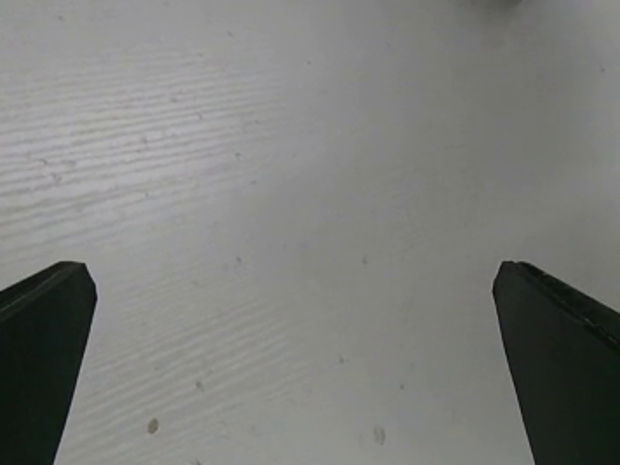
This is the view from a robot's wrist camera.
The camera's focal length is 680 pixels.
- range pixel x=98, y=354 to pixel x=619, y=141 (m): 0.38
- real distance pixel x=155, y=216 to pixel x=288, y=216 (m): 0.06
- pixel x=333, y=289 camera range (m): 0.33
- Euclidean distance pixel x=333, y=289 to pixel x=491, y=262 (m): 0.11
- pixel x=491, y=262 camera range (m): 0.39
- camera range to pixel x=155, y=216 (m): 0.29
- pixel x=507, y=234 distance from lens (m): 0.40
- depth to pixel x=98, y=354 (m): 0.27
